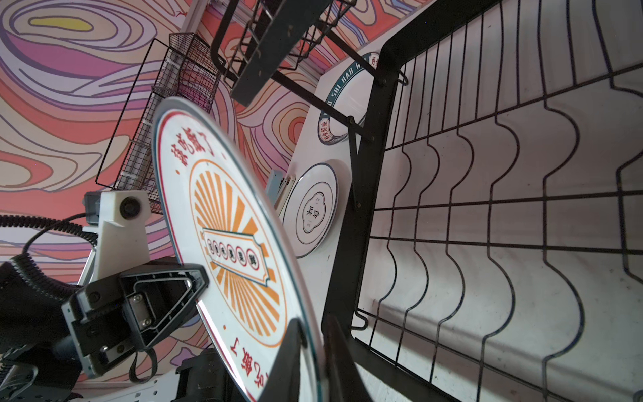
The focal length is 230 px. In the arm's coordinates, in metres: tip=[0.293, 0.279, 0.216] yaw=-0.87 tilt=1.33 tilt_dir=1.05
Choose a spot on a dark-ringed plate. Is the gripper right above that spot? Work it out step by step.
Dark-ringed plate: pixel (311, 208)
Where the gripper would land: (490, 358)
Offset right in the picture ~ -0.240 m
Offset up in the picture ~ 0.291 m
Picture right, in the arm's axes = (cos(yaw), sin(yaw)) = (cos(-0.87), sin(-0.87)) = (0.645, -0.764)
Picture up, in the arm's axes = (-sin(yaw), cos(yaw)) = (0.764, 0.645)
Move = offset right * picture right + offset up * picture up = -0.240 * (0.645, -0.764) + 0.291 * (0.764, 0.645) = (0.068, 0.371) m
Target = tip + move = (0.293, 0.279) + (0.068, 0.371) = (0.361, 0.650) m
Length of the move = sqrt(0.068**2 + 0.371**2) = 0.377 m
Lined up (within 0.02 m)? 0.377 >= 0.02, so no
